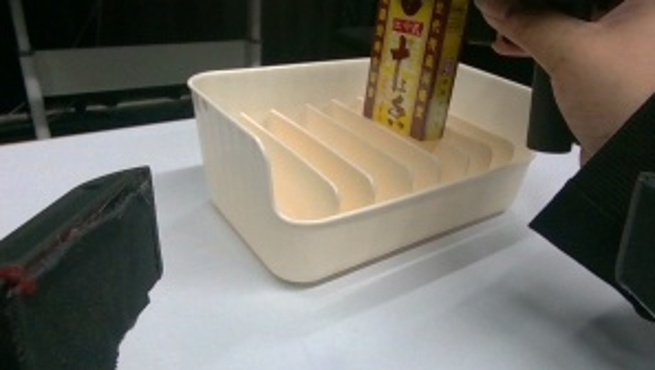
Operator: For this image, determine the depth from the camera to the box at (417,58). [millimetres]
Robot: 304
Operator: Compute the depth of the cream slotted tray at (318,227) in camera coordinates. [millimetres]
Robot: 255
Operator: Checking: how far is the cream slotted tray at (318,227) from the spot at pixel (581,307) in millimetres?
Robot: 169
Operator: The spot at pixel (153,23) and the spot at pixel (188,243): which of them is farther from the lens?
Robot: spot at pixel (153,23)
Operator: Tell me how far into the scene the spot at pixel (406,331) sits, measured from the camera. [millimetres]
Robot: 259
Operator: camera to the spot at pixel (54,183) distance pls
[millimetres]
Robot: 367
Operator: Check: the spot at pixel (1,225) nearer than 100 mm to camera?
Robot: no
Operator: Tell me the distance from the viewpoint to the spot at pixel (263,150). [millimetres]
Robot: 238
